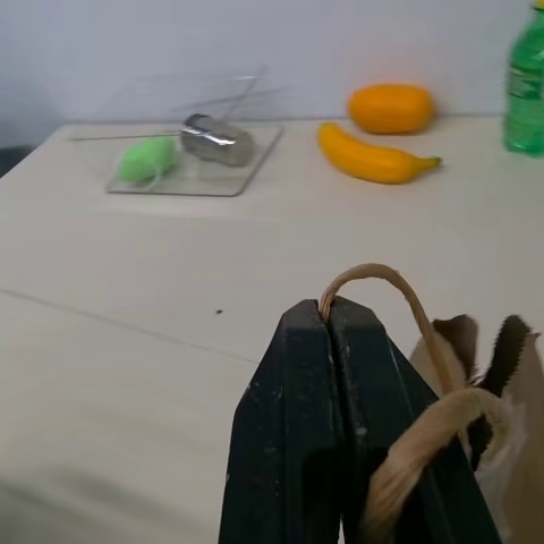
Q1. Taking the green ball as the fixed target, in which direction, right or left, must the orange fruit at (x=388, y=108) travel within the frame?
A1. left

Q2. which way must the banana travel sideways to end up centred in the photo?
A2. left

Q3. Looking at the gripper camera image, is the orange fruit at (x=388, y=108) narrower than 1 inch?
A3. no

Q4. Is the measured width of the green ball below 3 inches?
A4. yes

